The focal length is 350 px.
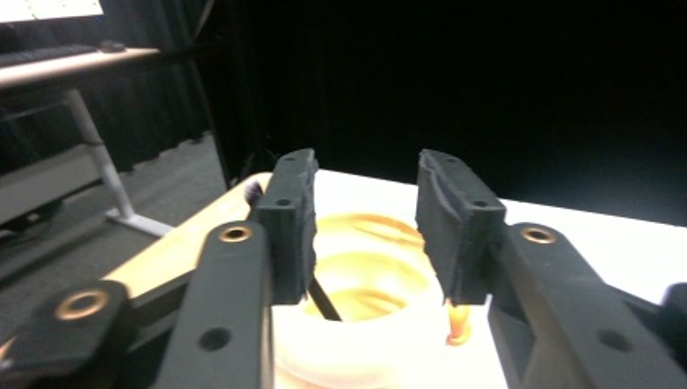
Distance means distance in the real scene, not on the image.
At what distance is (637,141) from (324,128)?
897 mm

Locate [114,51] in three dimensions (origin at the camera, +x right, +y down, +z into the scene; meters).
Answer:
(-0.764, -0.479, 1.162)

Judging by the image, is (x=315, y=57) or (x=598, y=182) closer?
(x=598, y=182)

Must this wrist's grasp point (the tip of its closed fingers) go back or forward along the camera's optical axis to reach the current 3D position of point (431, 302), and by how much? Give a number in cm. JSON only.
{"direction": "forward", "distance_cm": 3.2}

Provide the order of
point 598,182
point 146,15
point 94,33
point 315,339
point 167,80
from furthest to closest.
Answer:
point 167,80
point 146,15
point 94,33
point 598,182
point 315,339

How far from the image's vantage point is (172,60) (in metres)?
1.05

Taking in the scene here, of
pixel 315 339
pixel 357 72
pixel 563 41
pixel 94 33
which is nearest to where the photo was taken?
pixel 315 339

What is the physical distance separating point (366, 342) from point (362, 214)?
0.271ft

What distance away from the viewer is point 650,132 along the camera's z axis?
2.727 feet

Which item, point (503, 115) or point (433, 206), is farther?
point (503, 115)

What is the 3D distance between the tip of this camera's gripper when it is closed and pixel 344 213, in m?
0.09

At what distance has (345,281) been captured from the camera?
21.3 cm

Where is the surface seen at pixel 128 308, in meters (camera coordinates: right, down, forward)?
(-0.038, 0.020, 0.061)

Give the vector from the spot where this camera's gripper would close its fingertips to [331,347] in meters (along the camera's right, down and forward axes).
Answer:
(-0.014, 0.056, 0.022)

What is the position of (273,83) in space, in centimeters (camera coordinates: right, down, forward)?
(-25.9, -40.9, 129.0)

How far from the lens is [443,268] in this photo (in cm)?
9.8

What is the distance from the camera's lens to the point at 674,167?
33.11 inches

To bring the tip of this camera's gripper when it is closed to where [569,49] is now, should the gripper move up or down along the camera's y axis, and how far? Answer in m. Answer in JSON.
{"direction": "up", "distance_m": 0.348}

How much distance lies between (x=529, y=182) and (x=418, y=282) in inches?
37.86

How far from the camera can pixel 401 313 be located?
13.9 centimetres

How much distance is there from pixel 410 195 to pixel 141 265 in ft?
0.97

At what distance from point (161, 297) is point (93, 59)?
1.31 metres

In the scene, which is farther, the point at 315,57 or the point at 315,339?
the point at 315,57

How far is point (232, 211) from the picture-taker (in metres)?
0.43

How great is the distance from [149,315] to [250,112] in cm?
129.3

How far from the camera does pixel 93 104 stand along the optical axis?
1.85m

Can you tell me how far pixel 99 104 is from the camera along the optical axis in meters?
1.87
